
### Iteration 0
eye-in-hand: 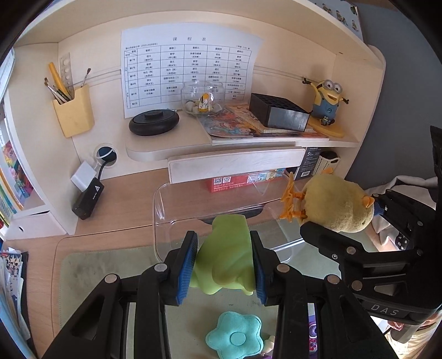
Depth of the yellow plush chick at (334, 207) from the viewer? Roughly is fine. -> 0.11 metres

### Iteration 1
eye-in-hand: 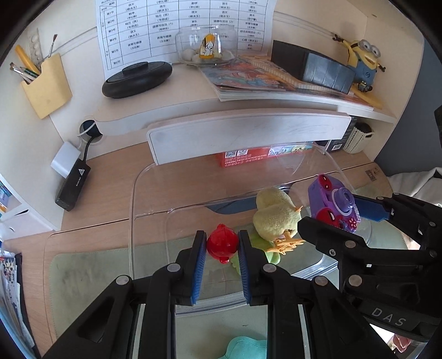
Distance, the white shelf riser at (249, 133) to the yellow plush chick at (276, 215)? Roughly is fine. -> 0.09 metres
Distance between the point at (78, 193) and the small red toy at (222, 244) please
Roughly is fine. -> 0.30 metres

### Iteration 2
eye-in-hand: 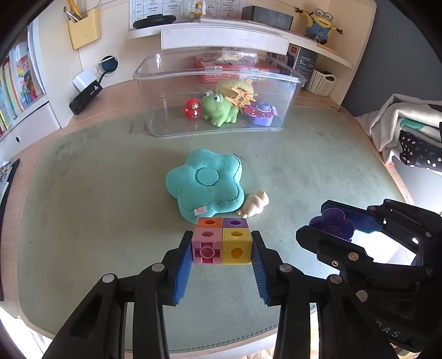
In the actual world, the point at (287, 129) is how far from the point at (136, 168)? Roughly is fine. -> 0.24 metres

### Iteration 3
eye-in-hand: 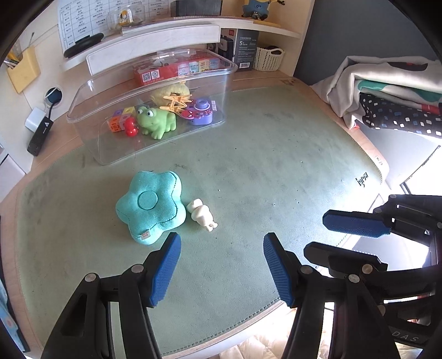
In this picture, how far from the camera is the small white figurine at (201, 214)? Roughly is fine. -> 0.17 metres
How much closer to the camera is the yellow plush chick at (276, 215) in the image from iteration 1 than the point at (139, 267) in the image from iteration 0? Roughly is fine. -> 0.06 metres
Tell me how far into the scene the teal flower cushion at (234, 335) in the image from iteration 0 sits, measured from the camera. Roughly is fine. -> 0.16 metres
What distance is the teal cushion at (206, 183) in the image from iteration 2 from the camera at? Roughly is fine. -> 0.16 metres
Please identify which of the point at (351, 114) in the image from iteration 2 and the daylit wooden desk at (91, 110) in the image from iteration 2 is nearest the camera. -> the daylit wooden desk at (91, 110) in the image from iteration 2
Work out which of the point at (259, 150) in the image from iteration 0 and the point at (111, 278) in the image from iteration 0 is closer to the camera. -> the point at (111, 278) in the image from iteration 0
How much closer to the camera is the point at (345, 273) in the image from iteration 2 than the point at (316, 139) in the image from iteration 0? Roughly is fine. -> 0.22 metres
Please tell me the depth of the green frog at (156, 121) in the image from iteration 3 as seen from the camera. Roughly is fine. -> 0.20 metres
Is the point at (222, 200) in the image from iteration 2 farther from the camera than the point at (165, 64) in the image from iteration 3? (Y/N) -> N
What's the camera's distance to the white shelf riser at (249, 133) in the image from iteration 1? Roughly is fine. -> 0.15 metres
